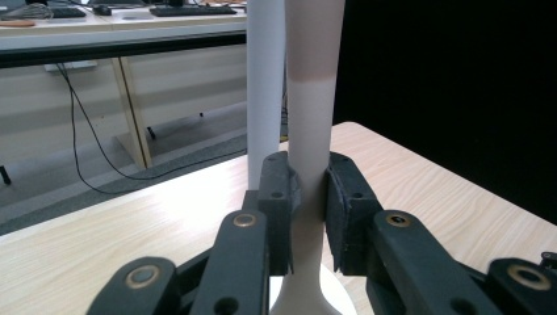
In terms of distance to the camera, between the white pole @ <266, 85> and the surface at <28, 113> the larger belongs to the surface at <28, 113>.
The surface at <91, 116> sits 47 inches from the camera.
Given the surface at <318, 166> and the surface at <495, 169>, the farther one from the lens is the surface at <495, 169>.
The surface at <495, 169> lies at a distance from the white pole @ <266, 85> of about 46 inches.
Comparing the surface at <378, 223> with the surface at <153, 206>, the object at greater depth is the surface at <153, 206>.
